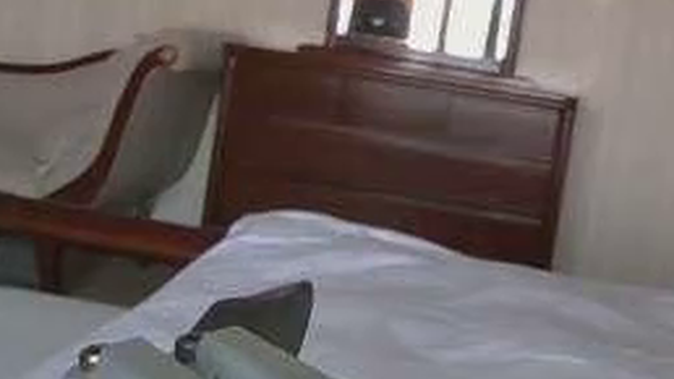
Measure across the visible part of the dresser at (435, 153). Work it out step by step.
Physical span ≈ 110.2 cm
Opposite edges: (217, 128), (565, 168)
Span in pixels = √((565 − 217)² + (168 − 128)²) = 350 px
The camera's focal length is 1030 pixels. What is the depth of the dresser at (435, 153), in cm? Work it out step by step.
Depth = focal length × physical span ÷ span in pixels = 1030 × 110.2 ÷ 350 = 324.3 cm
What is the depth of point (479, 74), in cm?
350.0
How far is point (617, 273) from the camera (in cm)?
363.1
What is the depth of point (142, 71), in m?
3.00
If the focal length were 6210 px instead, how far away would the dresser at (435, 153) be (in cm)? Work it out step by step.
Depth = focal length × physical span ÷ span in pixels = 6210 × 110.2 ÷ 350 = 1955.3 cm
